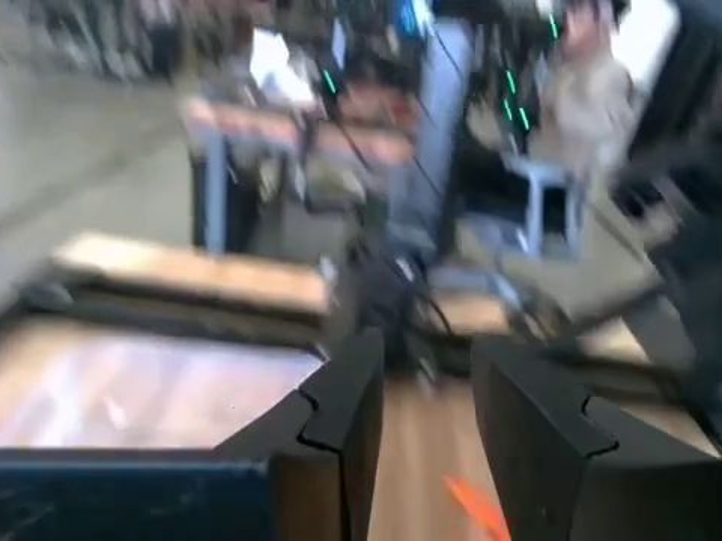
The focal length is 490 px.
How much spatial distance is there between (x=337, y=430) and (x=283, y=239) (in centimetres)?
234.4

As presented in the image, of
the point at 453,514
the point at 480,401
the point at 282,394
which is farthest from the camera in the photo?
the point at 282,394

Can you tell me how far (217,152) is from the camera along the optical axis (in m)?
1.481

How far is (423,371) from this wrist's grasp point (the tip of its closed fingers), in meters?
0.411

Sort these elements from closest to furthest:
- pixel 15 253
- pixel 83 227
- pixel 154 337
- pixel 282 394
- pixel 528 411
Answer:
pixel 528 411 < pixel 282 394 < pixel 154 337 < pixel 15 253 < pixel 83 227

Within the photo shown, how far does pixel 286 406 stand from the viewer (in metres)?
0.072

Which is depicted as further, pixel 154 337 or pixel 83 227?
pixel 83 227

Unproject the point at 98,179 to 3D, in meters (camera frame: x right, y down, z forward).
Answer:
(-1.624, -0.564, 3.080)

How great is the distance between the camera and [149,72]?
497.2 centimetres

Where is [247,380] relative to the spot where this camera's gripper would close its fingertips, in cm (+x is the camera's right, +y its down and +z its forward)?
(-12.4, 8.6, 36.4)

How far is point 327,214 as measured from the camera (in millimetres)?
2705

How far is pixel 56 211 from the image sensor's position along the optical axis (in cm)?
266.3

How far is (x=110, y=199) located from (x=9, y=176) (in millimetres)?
541

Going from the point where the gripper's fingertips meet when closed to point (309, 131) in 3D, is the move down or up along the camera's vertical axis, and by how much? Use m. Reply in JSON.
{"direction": "up", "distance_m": 0.430}

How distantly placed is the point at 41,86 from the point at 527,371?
17.982ft

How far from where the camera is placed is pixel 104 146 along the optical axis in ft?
11.312

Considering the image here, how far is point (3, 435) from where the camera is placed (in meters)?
0.382

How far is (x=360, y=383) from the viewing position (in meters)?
0.079

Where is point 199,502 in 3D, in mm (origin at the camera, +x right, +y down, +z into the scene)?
(-12, 17, 36)

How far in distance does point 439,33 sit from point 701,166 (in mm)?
215

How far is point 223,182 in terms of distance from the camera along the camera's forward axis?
1.547 m

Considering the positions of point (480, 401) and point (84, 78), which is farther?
point (84, 78)

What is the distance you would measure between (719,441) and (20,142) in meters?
3.960

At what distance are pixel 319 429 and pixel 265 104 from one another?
1.631 m

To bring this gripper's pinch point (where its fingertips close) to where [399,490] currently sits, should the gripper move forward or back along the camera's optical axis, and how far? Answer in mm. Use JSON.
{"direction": "forward", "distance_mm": 277}

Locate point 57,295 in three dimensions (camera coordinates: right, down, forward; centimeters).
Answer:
(-31.5, 2.6, 51.8)

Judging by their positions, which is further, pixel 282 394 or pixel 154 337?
pixel 154 337
